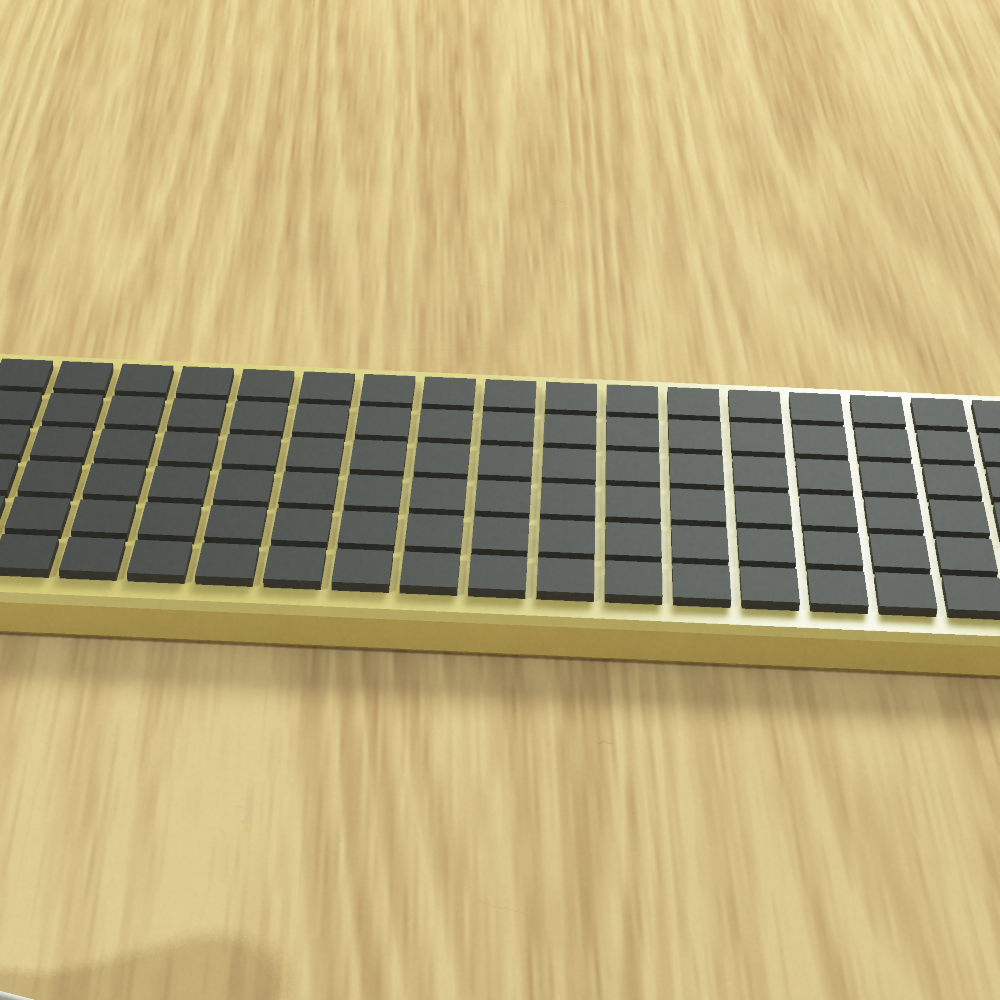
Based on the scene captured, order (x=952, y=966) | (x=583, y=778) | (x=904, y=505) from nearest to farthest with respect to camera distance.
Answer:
1. (x=952, y=966)
2. (x=583, y=778)
3. (x=904, y=505)

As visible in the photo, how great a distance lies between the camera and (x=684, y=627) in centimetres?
70.7

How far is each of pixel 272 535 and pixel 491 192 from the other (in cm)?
25.5

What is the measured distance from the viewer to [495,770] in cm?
67.5

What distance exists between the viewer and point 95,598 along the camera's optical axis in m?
0.710

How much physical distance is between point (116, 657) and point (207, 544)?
0.138 ft

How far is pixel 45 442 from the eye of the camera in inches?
30.26

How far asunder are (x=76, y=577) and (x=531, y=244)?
10.29 inches

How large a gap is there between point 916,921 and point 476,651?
149 mm

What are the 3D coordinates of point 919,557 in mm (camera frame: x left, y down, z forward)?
(-119, 16, 731)

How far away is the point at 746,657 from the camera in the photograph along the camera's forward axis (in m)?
0.711

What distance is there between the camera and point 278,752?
2.227ft

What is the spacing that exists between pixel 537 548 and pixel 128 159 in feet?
1.001

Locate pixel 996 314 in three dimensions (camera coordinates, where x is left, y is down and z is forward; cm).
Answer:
(-17.0, -6.4, 88.1)

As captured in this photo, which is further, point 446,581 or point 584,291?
point 584,291

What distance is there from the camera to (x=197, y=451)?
30.18 inches

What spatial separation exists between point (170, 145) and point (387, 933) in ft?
1.420

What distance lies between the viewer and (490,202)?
940 millimetres

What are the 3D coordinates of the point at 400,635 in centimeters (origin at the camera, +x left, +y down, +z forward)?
(2.8, 3.7, 71.2)

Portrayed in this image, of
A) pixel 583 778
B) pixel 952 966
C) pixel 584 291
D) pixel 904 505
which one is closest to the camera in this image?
pixel 952 966

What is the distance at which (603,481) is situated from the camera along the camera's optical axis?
764 millimetres

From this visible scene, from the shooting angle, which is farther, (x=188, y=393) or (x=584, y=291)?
(x=584, y=291)
